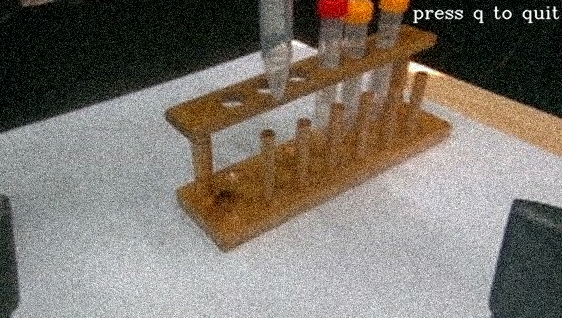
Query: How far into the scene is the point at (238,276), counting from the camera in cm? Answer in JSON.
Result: {"value_cm": 31.4}
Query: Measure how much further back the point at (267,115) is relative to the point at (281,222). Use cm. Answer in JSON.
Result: {"value_cm": 13.1}
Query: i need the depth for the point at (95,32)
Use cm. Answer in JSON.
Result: {"value_cm": 99.0}
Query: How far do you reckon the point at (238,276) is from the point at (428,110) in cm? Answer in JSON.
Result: {"value_cm": 27.9}
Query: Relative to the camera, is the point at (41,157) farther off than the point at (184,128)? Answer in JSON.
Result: {"value": true}
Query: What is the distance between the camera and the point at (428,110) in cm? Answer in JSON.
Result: {"value_cm": 50.1}
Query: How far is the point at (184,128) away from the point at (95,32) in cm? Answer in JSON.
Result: {"value_cm": 79.4}
